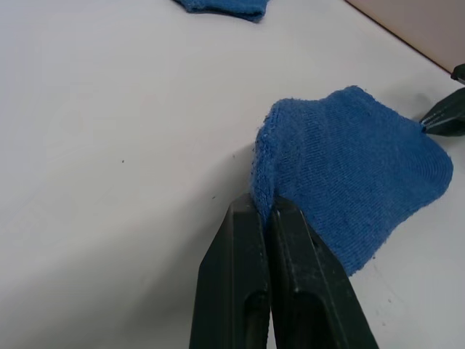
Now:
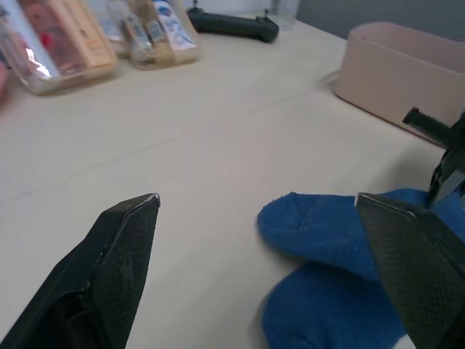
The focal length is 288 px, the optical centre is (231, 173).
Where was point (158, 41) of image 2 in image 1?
out of view
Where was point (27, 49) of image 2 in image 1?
out of view
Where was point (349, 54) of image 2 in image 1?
out of view
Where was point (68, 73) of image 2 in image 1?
out of view
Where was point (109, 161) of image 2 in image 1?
out of view
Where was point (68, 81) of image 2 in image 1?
out of view
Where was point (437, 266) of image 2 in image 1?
on the gripper
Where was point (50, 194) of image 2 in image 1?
out of view
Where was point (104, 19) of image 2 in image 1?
out of view
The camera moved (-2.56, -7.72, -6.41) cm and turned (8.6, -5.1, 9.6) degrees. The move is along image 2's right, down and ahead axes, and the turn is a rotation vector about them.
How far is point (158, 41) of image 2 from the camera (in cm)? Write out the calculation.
Same point in image 1: out of view, so can't triangulate
Depth ≈ 46.7 cm
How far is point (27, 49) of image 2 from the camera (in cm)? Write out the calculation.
Same point in image 1: out of view, so can't triangulate
Depth ≈ 34.9 cm
